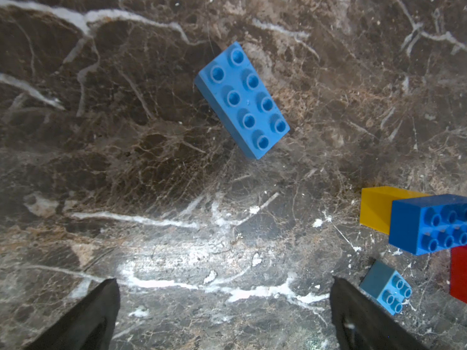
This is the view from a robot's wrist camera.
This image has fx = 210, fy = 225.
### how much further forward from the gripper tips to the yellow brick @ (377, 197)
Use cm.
The yellow brick @ (377, 197) is 9.0 cm ahead.

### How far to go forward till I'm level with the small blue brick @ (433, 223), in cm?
Roughly 5.1 cm ahead of the tips.

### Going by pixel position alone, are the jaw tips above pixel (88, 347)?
Yes.

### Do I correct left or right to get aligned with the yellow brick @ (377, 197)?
I'm going with right.

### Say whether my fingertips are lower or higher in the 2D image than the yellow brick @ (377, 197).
In the 2D image, the fingertips appear lower than the yellow brick @ (377, 197).

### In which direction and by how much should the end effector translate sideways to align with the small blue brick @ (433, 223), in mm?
Approximately 143 mm right.

